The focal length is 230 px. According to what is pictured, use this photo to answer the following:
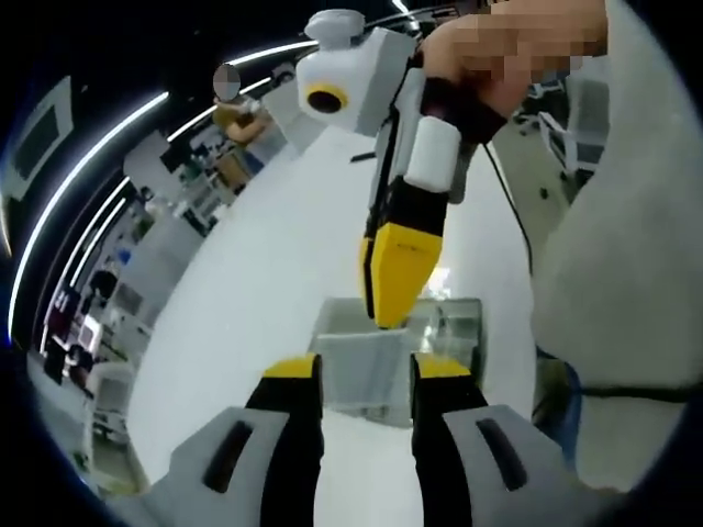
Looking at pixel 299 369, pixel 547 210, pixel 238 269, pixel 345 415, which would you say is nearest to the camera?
pixel 299 369

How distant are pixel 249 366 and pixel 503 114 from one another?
0.514 meters

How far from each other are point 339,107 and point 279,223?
0.595 m

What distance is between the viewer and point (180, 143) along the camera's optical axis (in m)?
2.857

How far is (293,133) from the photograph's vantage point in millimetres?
1028

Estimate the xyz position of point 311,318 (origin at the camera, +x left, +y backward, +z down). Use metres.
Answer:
(0.089, -0.398, 0.111)

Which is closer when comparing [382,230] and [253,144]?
[382,230]

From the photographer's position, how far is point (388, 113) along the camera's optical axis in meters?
0.133

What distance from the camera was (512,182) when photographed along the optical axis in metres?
1.406

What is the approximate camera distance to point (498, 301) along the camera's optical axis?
0.284m

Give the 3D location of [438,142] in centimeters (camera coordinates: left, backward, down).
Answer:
(-3.3, -8.7, -4.8)

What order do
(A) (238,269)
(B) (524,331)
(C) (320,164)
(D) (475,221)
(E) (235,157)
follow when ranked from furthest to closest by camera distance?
(E) (235,157) > (C) (320,164) > (A) (238,269) > (D) (475,221) > (B) (524,331)

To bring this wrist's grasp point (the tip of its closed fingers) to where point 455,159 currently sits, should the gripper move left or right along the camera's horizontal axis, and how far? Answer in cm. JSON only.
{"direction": "right", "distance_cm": 4.3}

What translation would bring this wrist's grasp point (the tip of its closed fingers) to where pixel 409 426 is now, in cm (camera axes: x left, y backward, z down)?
(-6.1, -10.2, 15.9)

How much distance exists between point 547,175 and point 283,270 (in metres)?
1.909

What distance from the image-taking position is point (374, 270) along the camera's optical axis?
0.359 ft

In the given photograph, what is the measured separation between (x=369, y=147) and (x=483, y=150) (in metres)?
0.408

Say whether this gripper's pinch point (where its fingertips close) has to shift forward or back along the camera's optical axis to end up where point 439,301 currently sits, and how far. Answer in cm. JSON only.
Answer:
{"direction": "forward", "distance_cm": 15.0}

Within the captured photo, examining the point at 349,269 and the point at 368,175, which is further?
the point at 368,175

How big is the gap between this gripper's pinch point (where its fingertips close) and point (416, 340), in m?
0.204

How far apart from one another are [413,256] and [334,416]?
11.33 inches

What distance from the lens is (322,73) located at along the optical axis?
10.4cm

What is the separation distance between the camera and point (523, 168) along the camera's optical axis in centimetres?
144.4

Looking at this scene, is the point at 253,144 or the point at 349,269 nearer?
the point at 349,269

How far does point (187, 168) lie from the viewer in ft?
9.118

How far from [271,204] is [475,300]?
29.81 inches

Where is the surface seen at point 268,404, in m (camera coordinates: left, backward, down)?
(0.030, -0.061, 0.049)
